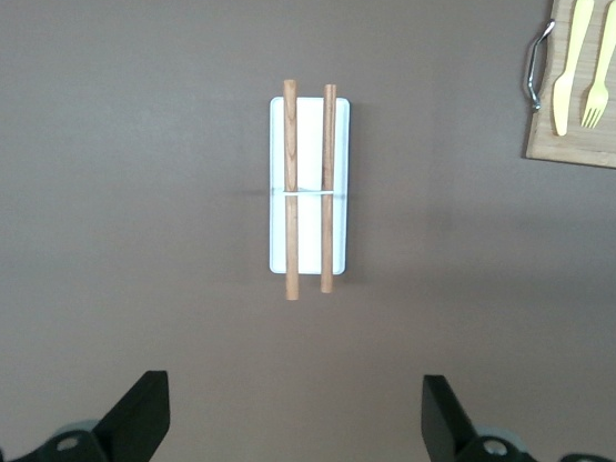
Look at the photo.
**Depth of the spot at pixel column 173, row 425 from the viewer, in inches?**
approximately 25.9 in

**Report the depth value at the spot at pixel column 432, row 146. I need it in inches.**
approximately 23.1 in

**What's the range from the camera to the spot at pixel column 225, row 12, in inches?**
approximately 22.6 in

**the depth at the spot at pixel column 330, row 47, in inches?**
approximately 22.6 in

